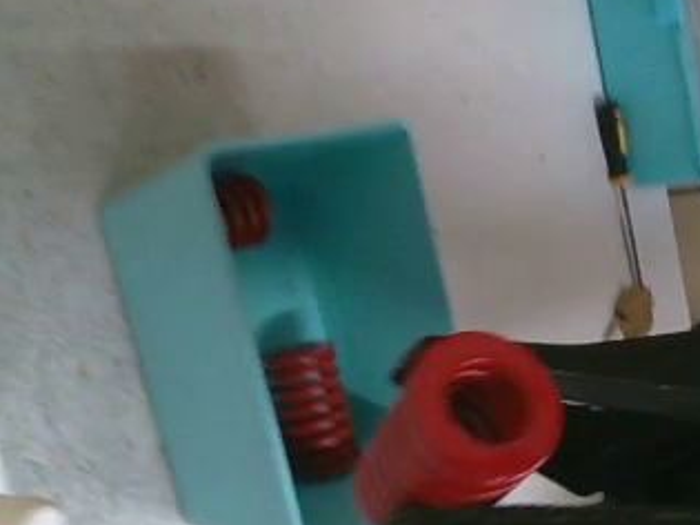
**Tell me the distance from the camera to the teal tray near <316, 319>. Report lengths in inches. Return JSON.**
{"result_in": 15.7}

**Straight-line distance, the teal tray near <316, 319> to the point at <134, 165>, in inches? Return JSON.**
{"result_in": 4.1}

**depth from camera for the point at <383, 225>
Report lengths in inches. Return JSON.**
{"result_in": 14.5}

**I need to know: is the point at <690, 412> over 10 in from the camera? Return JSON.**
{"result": false}

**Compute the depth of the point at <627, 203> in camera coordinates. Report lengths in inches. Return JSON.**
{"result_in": 25.6}

